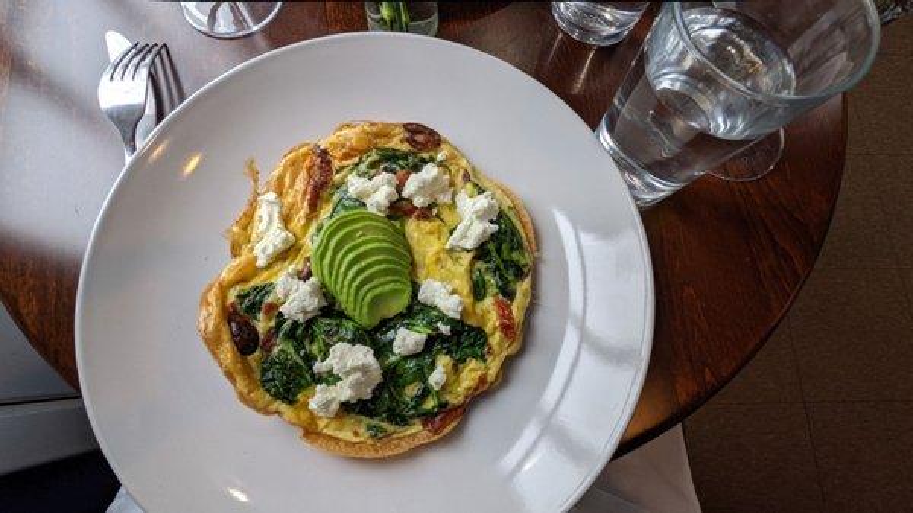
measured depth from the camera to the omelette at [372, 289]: 17.8 in
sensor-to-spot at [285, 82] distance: 19.5 in
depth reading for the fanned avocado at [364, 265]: 17.8 in
